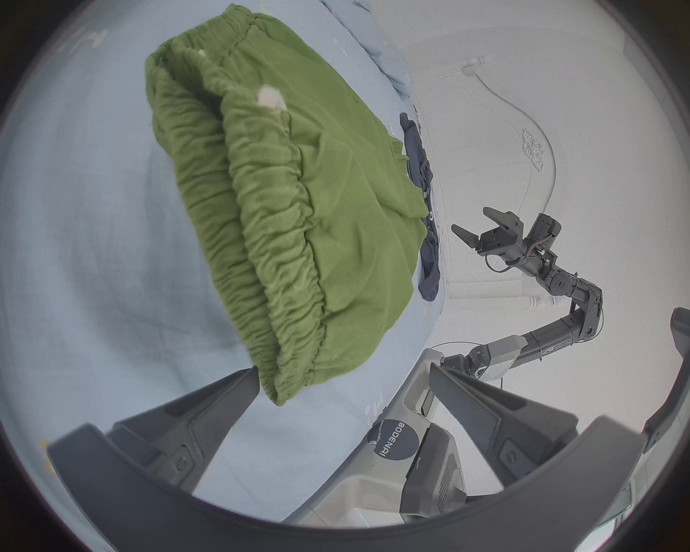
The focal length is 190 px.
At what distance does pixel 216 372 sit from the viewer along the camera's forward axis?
86 millimetres

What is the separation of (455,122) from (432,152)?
0.225 metres

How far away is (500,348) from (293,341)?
50.0 centimetres

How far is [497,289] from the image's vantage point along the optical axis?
2.319 ft

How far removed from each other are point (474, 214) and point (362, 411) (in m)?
0.917

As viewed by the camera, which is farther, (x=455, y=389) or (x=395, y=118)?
(x=395, y=118)

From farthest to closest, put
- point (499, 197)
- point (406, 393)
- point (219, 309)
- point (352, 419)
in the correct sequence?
point (499, 197) → point (406, 393) → point (352, 419) → point (219, 309)

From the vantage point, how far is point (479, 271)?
2.475 ft

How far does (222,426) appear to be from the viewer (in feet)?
0.168

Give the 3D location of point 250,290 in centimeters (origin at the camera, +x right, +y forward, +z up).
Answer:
(-3.9, 7.2, -0.6)

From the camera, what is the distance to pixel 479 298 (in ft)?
2.512

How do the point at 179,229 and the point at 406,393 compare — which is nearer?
the point at 179,229

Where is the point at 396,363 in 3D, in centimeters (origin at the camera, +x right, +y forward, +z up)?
(9.2, 30.5, -15.4)

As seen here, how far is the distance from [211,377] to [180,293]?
0.161 feet

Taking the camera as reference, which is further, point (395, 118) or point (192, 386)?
point (395, 118)

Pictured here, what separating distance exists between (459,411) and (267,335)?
92mm

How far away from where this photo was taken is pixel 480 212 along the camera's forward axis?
2.372 feet

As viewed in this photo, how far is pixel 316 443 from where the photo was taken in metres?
0.135

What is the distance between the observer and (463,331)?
0.638 m

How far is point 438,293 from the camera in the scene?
67.4 centimetres

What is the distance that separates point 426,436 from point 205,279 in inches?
13.24

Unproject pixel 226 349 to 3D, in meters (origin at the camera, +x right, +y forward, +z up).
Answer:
(-0.069, 0.093, -0.043)

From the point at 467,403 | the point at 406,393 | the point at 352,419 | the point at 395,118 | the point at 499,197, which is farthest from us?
the point at 499,197
